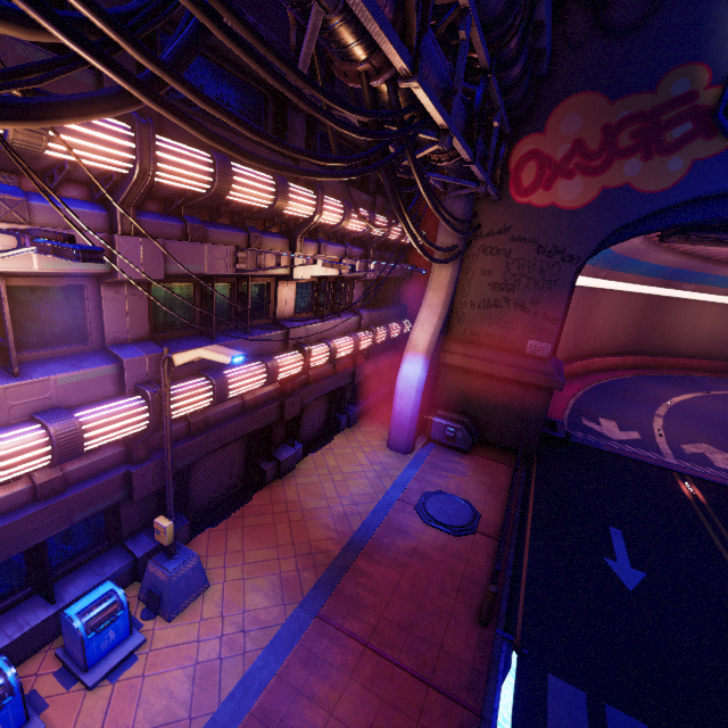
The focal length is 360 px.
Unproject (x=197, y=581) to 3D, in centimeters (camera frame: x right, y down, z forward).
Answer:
(-378, 494, 826)

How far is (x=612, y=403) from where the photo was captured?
26.5 m

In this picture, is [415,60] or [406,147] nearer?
[415,60]

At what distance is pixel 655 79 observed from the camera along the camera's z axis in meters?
12.5

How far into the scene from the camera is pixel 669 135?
12.6 m

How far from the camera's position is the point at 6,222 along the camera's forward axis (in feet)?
17.2

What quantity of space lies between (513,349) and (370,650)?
12782 mm

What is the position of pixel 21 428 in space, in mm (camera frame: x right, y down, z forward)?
(-5307, 995, 5633)

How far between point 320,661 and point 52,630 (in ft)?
17.1

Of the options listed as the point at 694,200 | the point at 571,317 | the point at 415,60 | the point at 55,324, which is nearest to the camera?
the point at 415,60

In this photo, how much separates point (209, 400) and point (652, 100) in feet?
57.2

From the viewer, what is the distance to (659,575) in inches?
432

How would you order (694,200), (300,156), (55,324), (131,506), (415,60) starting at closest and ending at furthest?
1. (300,156)
2. (415,60)
3. (55,324)
4. (131,506)
5. (694,200)

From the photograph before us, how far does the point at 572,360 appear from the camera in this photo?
32.3 meters

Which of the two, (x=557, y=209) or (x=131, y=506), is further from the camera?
(x=557, y=209)

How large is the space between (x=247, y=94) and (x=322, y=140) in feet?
11.0

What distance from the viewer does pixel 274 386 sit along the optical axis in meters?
12.0

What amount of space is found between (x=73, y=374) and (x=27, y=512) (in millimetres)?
2469

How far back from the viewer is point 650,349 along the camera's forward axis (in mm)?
39469

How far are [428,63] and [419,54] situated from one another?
1.14 meters

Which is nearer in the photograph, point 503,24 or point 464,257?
point 503,24

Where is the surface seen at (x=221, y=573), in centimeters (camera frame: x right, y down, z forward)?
(-351, 517, 896)

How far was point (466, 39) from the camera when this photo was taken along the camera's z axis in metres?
7.56
